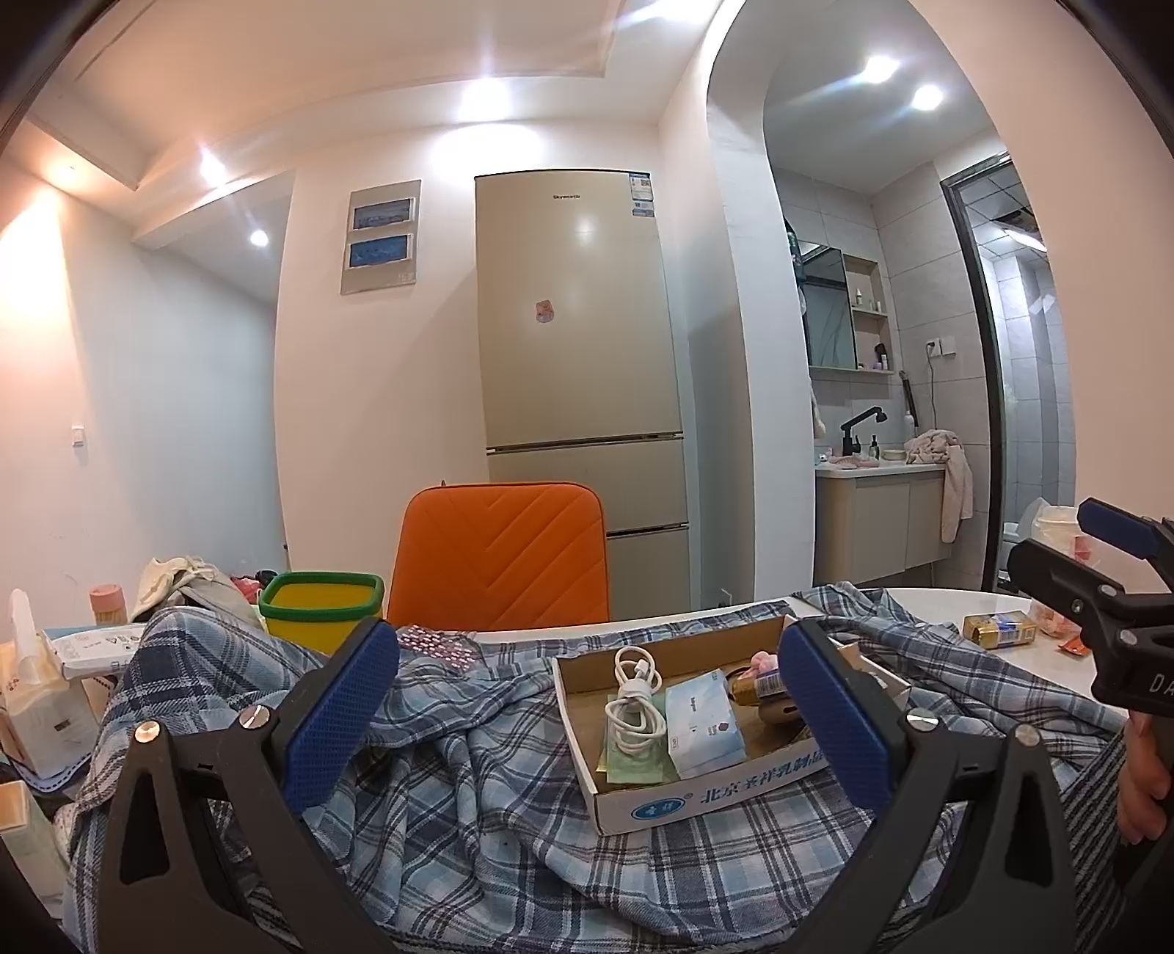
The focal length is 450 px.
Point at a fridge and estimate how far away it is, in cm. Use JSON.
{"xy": [572, 303], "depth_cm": 111.8}
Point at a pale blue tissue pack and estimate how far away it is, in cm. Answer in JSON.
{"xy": [703, 730], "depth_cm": 22.5}
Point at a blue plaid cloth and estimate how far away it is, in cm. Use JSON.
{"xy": [458, 829], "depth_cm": 19.2}
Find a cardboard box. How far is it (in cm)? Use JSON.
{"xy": [585, 680], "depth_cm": 37.8}
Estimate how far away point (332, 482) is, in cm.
154.8
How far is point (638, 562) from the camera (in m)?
1.196
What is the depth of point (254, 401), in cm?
266.8
